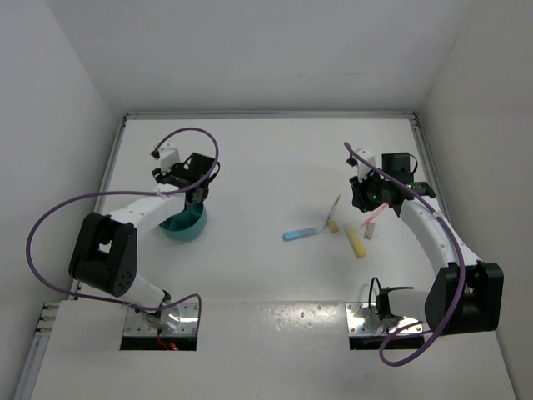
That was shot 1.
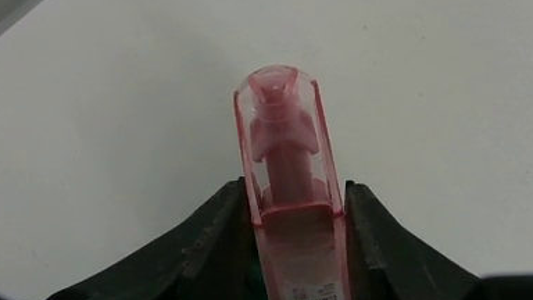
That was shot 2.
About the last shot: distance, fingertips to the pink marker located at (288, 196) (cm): 1.3
